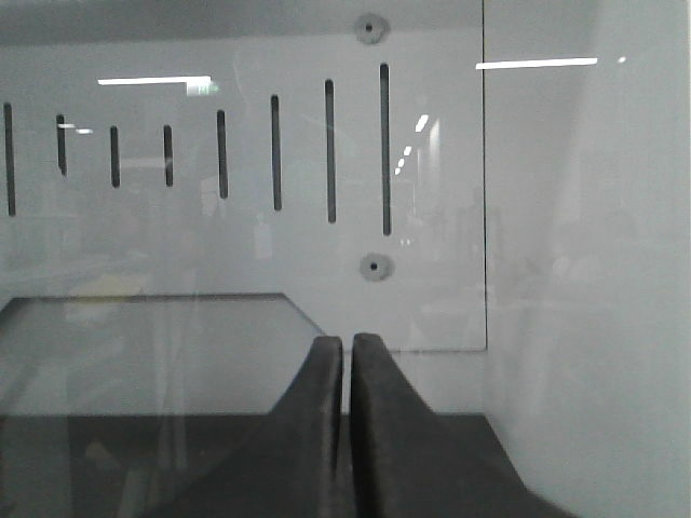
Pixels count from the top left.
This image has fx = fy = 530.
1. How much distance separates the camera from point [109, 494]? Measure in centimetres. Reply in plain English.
Point [109, 494] is at a depth of 73.3 centimetres.
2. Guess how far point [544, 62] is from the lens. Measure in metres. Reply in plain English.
The z-distance from the camera to point [544, 62] is 0.937 metres.
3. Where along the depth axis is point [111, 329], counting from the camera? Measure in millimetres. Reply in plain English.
Measured from the camera, point [111, 329] is 1016 millimetres away.
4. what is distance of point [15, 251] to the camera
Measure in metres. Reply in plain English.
Point [15, 251] is at a depth of 0.999 metres.
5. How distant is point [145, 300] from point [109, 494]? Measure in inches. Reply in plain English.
Point [109, 494] and point [145, 300] are 14.4 inches apart.
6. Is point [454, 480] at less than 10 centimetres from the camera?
Yes
